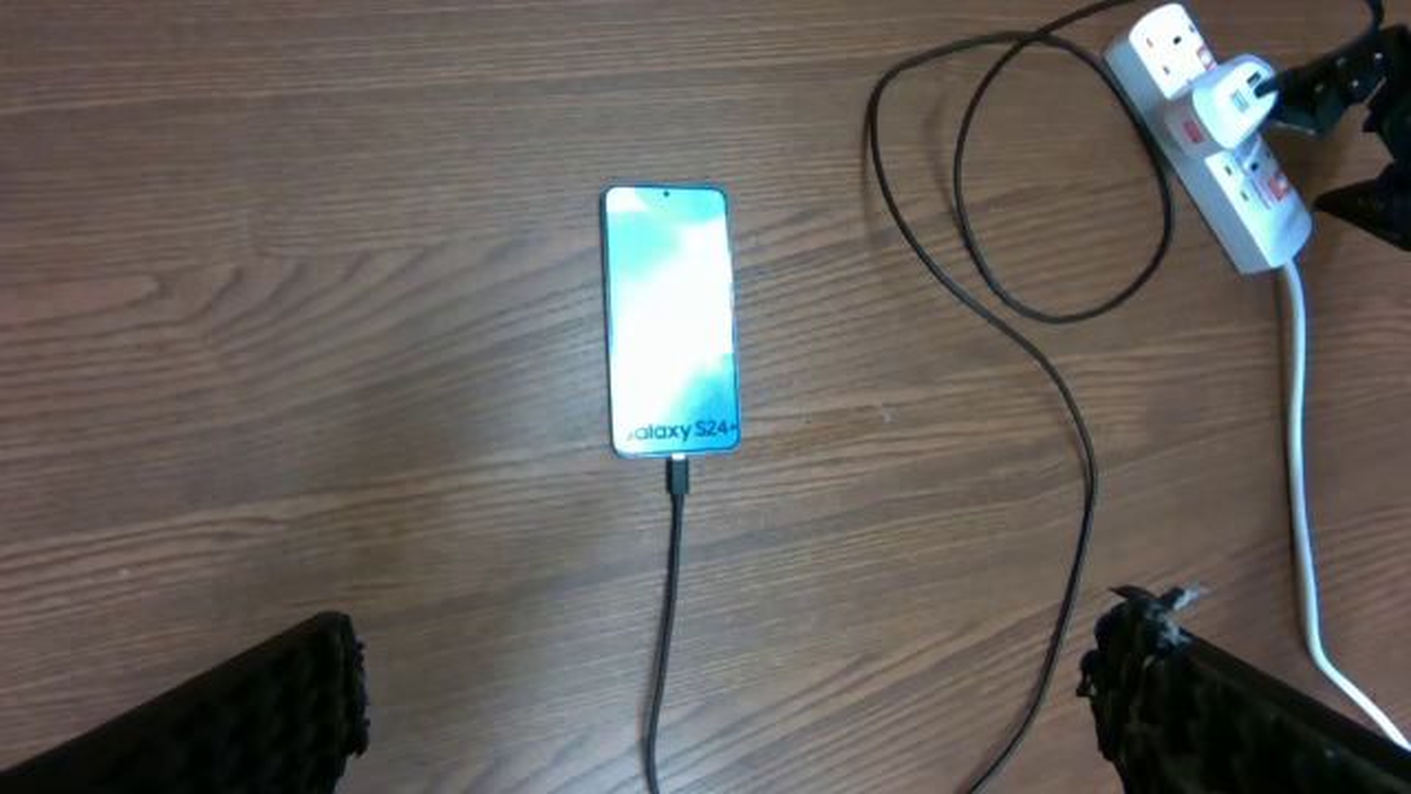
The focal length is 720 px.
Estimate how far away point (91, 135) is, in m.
0.358
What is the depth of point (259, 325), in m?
0.372
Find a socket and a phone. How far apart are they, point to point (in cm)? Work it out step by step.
Socket: at (1246, 197), depth ≈ 51.5 cm
Phone: at (673, 367), depth ≈ 42.0 cm
Gap in the image plane ≈ 43.1 cm
Depth gap = 51.5 - 42.0 = 9.5 cm
Distance = √(gap in the image plane² + depth gap²) = √(43.1² + 9.5²) = 44.1 cm
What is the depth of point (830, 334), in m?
0.455
